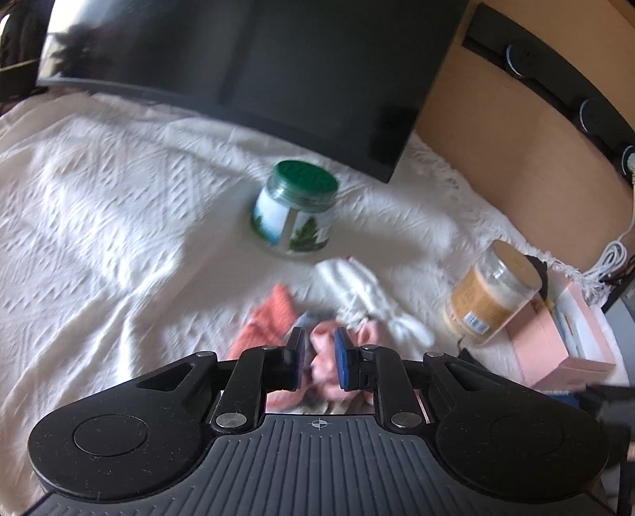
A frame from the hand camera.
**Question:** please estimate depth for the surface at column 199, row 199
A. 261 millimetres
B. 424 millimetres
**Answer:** A

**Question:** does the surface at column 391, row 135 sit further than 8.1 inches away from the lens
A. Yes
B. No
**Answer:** A

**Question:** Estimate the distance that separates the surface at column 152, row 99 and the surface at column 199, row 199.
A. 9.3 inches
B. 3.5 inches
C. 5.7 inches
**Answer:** A

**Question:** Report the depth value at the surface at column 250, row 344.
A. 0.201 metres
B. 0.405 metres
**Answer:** A

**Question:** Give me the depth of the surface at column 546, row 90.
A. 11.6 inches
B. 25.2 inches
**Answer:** A

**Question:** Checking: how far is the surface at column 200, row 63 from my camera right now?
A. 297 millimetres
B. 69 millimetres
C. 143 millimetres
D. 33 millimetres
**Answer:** A

